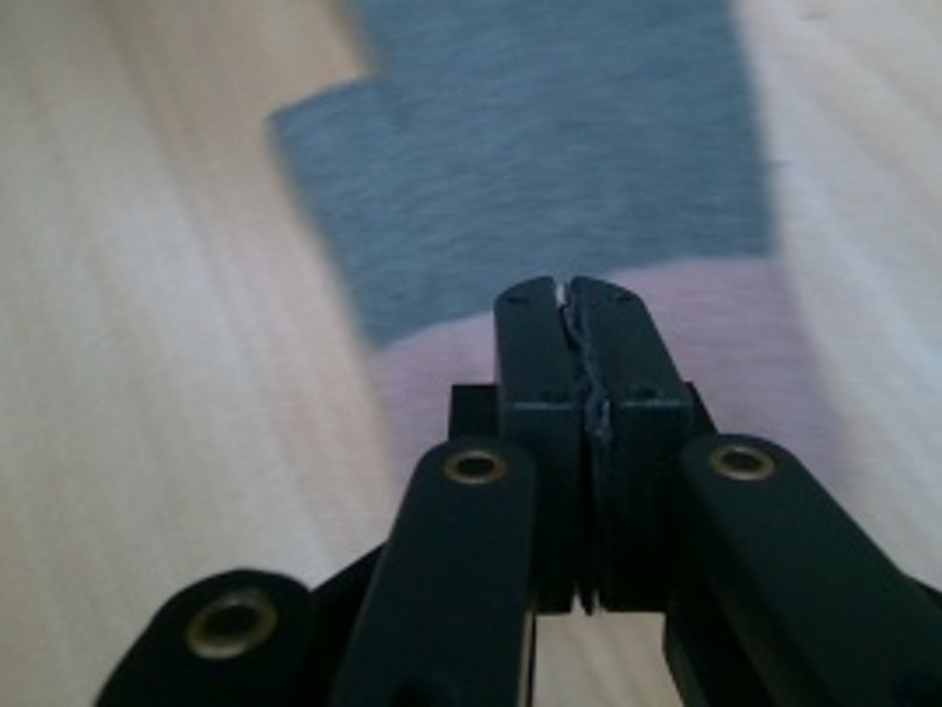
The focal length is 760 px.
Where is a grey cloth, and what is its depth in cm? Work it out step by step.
Pixel: (541, 152)
Edge pixels: (284, 152), (737, 43)
Size in the image = √((737 − 284)² + (152 − 43)²) = 466 px
Physical size ≈ 10.8 cm
Distance = focal length × physical size ÷ size in the image = 760 × 10.8 ÷ 466 = 17.6 cm
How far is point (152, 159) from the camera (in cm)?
18.6
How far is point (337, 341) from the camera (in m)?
0.168
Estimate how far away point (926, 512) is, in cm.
14.7
